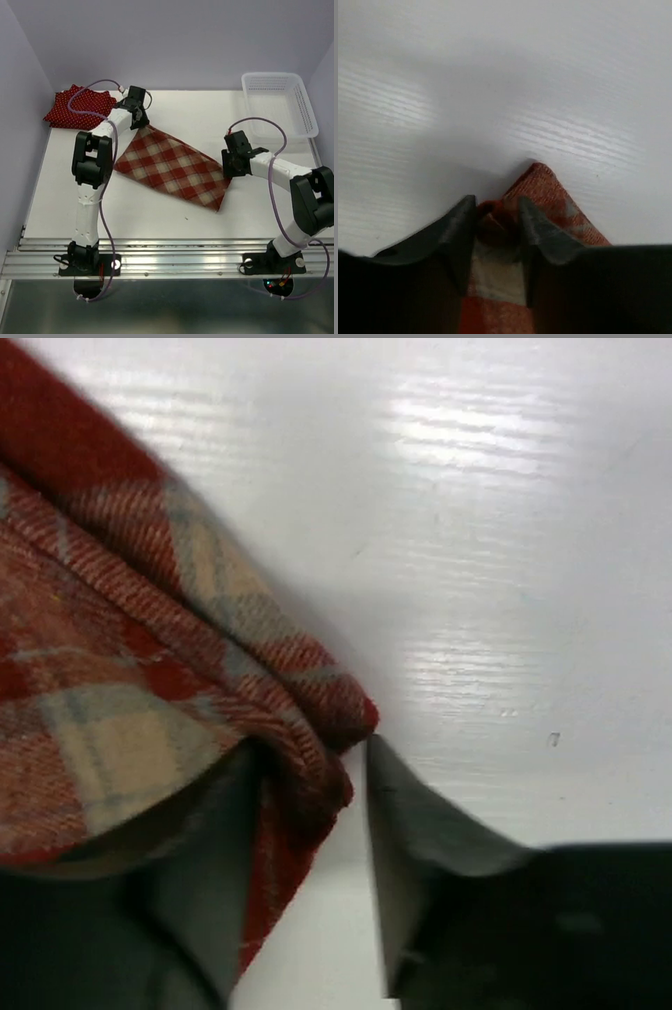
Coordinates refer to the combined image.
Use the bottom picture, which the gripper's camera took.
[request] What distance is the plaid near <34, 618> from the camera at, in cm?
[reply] 13.8 cm
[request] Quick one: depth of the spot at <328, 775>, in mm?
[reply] 151 mm
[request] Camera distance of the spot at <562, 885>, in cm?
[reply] 3.3 cm
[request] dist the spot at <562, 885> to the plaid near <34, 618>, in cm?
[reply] 14.2 cm
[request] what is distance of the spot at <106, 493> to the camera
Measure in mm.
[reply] 134 mm
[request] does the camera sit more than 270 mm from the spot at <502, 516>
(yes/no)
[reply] No
